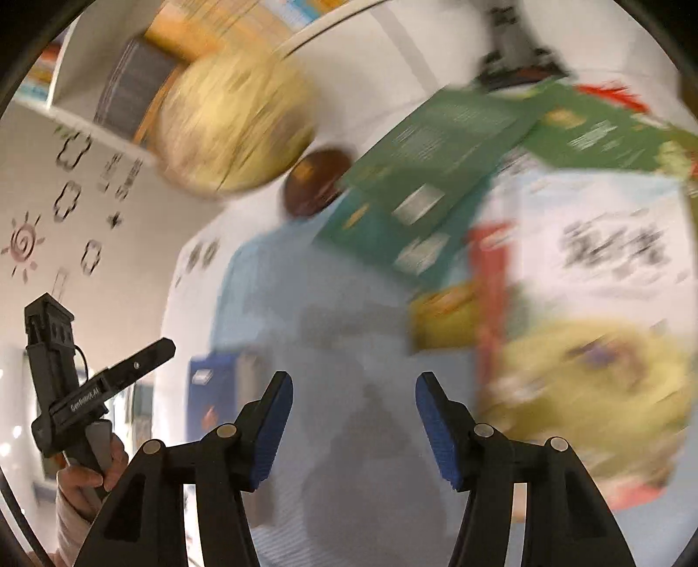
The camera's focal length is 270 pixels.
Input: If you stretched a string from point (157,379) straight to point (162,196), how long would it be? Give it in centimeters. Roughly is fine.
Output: 140 cm
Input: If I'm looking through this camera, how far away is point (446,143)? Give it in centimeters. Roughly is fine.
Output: 24 cm
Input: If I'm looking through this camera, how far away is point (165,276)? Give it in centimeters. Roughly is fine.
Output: 138 cm
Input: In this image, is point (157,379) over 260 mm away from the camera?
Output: yep
